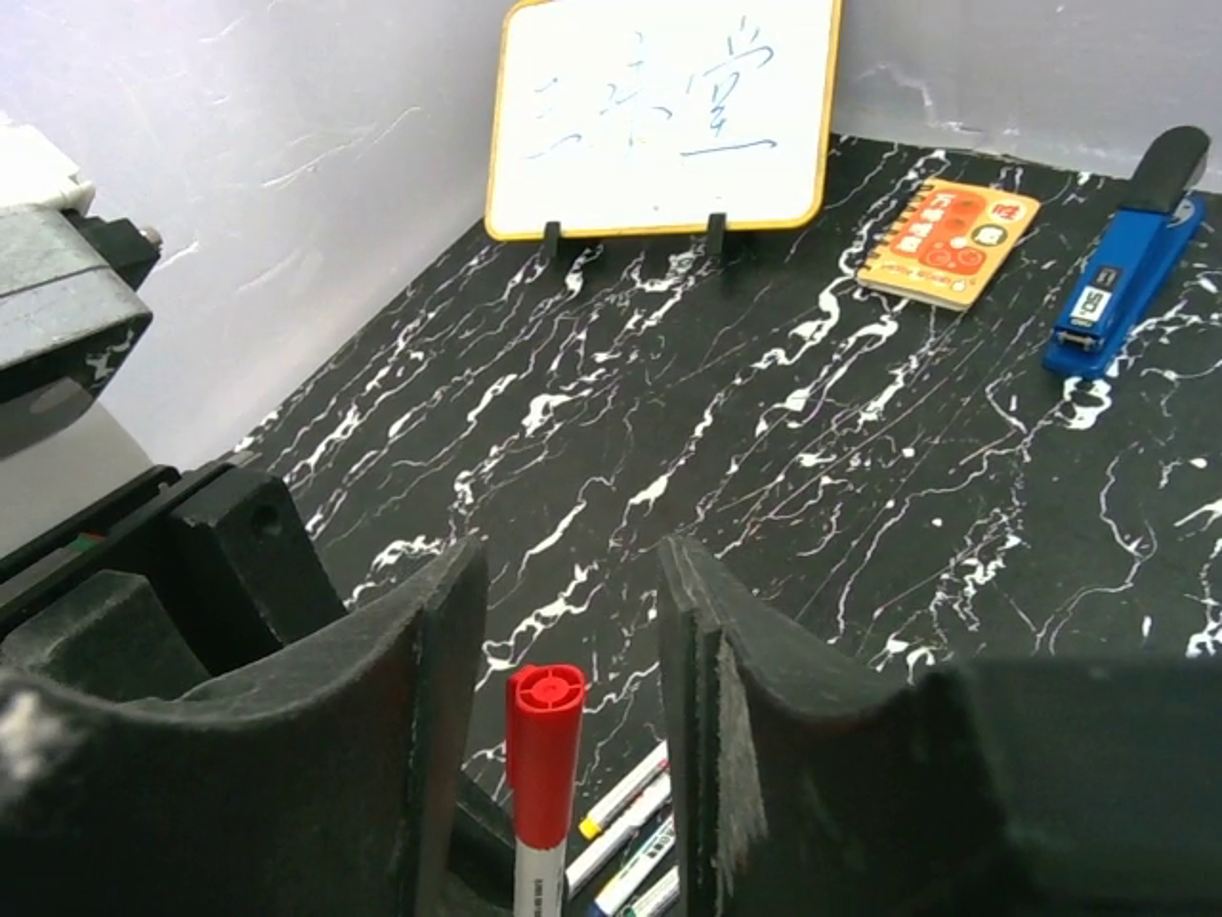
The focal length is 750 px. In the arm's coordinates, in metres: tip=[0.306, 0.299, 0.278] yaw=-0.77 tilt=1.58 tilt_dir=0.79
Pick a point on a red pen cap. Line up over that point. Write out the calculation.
Red pen cap: at (545, 698)
Where the gripper would land: (797, 847)
Offset right in the image ≈ -0.001 m
Offset up in the image ≈ -0.033 m (measured parallel to the ground, though from here the point appears above the landing spot)
Image right, in the arm's axes = (cos(yaw), sin(yaw)) = (cos(-0.77), sin(-0.77)) = (0.718, -0.696)
Image up, in the arm's axes = (-sin(yaw), cos(yaw)) = (0.696, 0.718)
Move = offset right × image right + offset up × image up = -0.001 × (0.718, -0.696) + (-0.033) × (0.696, 0.718) = (-0.024, -0.023) m
Goal = tip + move = (0.306, 0.299) + (-0.024, -0.023) = (0.282, 0.276) m
Distance to move = √((-0.024)² + (-0.023)²) = 0.033 m
Lined up before moving (within 0.02 m)? 0.033 ≥ 0.02, so no
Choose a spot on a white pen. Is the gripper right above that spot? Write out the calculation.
White pen: at (655, 797)
Where the gripper would land: (797, 847)
Offset right in the image ≈ -0.063 m
Offset up in the image ≈ 0.027 m
Image right, in the arm's axes = (cos(yaw), sin(yaw)) = (cos(-0.77), sin(-0.77)) = (0.718, -0.696)
Image up, in the arm's axes = (-sin(yaw), cos(yaw)) = (0.696, 0.718)
Move = offset right × image right + offset up × image up = -0.063 × (0.718, -0.696) + 0.027 × (0.696, 0.718) = (-0.026, 0.063) m
Goal = tip + move = (0.306, 0.299) + (-0.026, 0.063) = (0.280, 0.362) m
Distance to move = √((-0.026)² + 0.063²) = 0.068 m
Lined up (within 0.02 m)? 0.068 ≥ 0.02, so no
